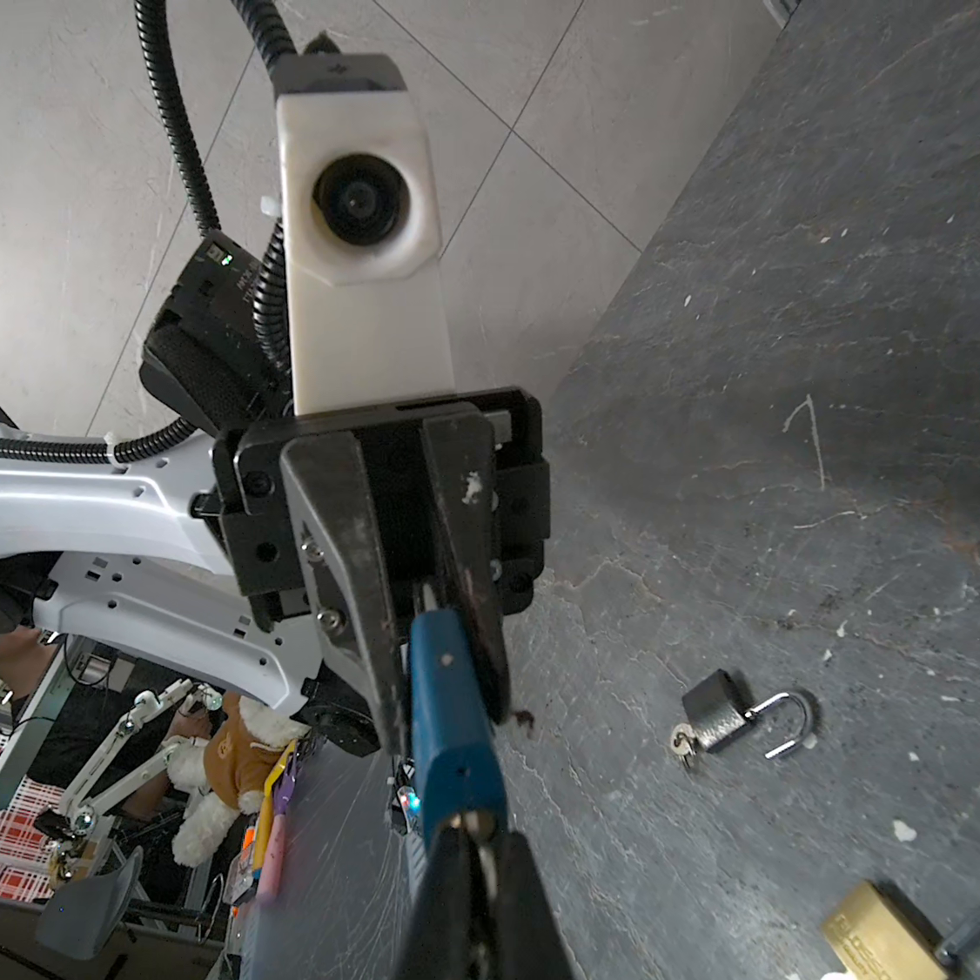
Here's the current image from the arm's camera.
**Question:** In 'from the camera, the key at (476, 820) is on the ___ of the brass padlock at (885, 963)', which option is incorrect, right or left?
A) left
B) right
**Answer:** B)

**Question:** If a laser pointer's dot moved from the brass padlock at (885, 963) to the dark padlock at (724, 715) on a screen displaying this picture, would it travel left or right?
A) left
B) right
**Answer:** A)

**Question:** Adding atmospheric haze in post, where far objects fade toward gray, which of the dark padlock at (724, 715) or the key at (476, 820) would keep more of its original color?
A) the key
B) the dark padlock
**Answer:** A)

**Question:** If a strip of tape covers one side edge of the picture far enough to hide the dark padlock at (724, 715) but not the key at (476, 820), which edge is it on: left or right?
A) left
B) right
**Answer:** B)

